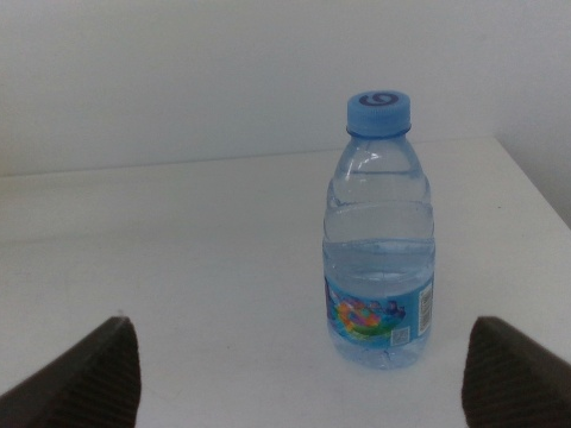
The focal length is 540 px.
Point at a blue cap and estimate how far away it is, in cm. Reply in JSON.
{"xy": [377, 107], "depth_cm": 25.2}
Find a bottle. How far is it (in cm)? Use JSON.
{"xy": [377, 215], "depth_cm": 27.9}
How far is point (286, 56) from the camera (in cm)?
58.1
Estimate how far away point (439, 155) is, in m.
0.591
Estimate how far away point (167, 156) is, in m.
0.649
